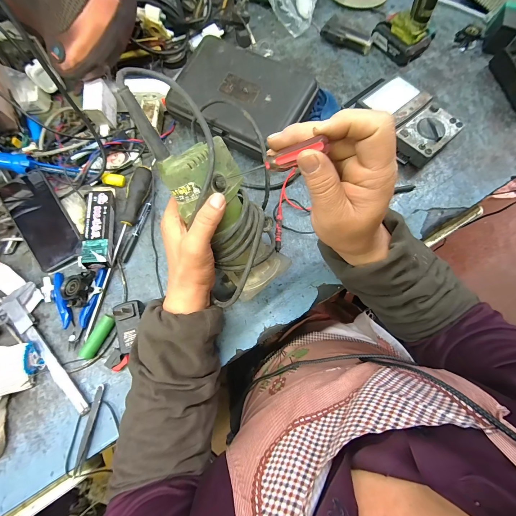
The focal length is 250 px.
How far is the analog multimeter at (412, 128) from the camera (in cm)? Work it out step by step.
Edges: (377, 84), (440, 151)
Actual span ~ 17.2 cm
Apparent span = sqrt((440 - 377)**2 + (151 - 84)**2) = 92 px
Depth = focal length * actual span / apparent span = 250 * 17.2 / 92 = 46.7 cm
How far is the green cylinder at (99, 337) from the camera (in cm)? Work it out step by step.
Edges: (111, 315), (83, 359)
Actual span ~ 7.8 cm
Apparent span = sqrt((111 - 83)**2 + (359 - 315)**2) = 52 px
Depth = focal length * actual span / apparent span = 250 * 7.8 / 52 = 37.5 cm
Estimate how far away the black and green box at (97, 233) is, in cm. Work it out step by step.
Edges: (100, 190), (95, 264)
Actual span ~ 12.3 cm
Apparent span = sqrt((100 - 95)**2 + (264 - 190)**2) = 74 px
Depth = focal length * actual span / apparent span = 250 * 12.3 / 74 = 41.6 cm
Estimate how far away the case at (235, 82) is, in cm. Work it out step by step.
Edges: (186, 62), (301, 120)
Actual span ~ 22.3 cm
Apparent span = sqrt((301 - 186)**2 + (120 - 62)**2) = 129 px
Depth = focal length * actual span / apparent span = 250 * 22.3 / 129 = 43.2 cm
